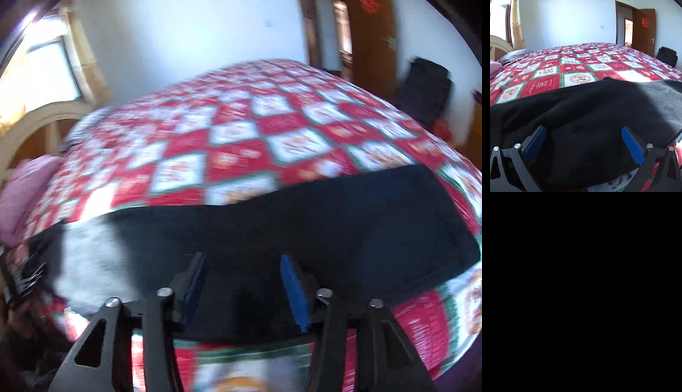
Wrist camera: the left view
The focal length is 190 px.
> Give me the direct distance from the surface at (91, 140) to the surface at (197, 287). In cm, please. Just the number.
111.4
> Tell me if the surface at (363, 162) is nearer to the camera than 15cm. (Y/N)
N.
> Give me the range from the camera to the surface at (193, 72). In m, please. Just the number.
1.780
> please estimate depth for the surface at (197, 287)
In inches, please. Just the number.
3.4
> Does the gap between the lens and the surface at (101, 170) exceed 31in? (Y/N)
N.
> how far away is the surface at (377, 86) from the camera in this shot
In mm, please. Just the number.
1516
